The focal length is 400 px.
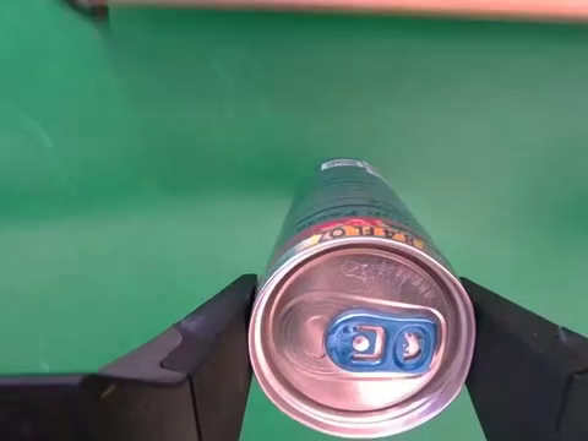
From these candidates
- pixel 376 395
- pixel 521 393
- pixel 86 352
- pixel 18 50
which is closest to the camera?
pixel 521 393

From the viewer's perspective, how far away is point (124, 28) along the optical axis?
26.9 centimetres

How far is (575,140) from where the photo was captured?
283mm

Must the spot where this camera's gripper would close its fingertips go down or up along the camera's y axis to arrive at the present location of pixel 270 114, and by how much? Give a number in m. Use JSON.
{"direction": "up", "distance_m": 0.094}

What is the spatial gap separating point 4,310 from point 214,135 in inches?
7.95

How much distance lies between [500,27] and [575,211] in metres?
0.149

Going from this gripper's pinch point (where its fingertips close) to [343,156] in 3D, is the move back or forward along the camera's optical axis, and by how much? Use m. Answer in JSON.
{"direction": "forward", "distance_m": 0.174}

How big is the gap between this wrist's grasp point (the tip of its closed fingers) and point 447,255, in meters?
0.213

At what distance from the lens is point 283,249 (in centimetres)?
9.8

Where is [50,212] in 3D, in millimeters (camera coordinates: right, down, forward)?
(-171, -6, 288)

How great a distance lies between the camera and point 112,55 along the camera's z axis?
271 millimetres

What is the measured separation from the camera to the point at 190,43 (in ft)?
0.887

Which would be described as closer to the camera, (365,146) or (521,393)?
(521,393)

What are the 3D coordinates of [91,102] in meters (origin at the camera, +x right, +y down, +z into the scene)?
(-0.137, -0.080, 0.276)

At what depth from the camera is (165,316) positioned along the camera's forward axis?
302 millimetres

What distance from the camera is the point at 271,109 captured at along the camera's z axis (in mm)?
278

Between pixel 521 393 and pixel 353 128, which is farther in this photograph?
pixel 353 128

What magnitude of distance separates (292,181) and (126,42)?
14.4cm

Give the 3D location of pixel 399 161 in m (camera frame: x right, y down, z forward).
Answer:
(0.077, -0.043, 0.284)

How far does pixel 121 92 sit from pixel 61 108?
0.042 metres

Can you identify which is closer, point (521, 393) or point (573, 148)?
point (521, 393)

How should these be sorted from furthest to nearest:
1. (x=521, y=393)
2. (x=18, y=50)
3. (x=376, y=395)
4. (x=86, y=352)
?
1. (x=86, y=352)
2. (x=18, y=50)
3. (x=376, y=395)
4. (x=521, y=393)

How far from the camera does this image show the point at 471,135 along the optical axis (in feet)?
0.923

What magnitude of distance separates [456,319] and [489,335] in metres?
0.011

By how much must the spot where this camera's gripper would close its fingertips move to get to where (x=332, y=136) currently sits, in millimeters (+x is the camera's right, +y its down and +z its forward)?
(11, -79, 172)

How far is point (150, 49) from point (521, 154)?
0.896 feet

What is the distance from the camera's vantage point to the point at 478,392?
0.085 m
